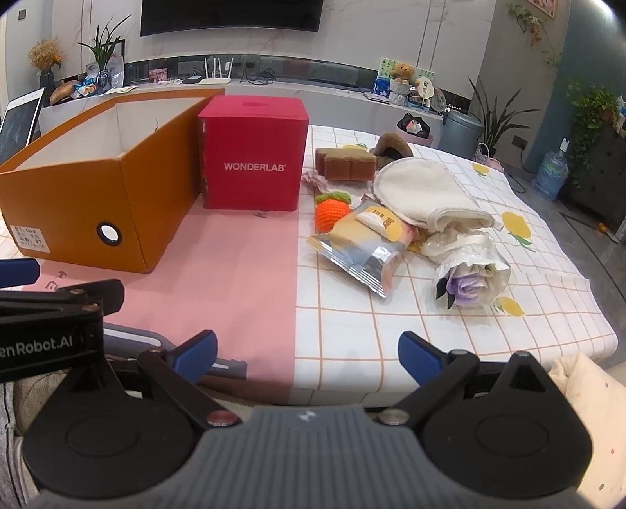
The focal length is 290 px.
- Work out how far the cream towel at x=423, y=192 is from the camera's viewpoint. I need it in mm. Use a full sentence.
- The estimated depth of the cream towel at x=423, y=192 from the camera is 343 millimeters.
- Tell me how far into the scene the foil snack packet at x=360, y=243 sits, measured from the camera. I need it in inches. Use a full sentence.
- Seen from the camera, the foil snack packet at x=360, y=243 lies at a depth of 10 inches.
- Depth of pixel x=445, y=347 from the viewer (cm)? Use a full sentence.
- The estimated depth of pixel x=445, y=347 from the camera is 23 centimeters.
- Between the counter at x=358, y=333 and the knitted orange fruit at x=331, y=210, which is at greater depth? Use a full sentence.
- Checking the counter at x=358, y=333 against the knitted orange fruit at x=331, y=210, the farther from the camera turns out to be the knitted orange fruit.
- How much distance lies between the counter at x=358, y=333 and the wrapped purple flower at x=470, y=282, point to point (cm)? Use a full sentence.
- A straight line from the counter at x=358, y=333 to the wrapped purple flower at x=470, y=282 would be 11 centimeters long.
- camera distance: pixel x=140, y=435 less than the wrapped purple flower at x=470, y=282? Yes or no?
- Yes
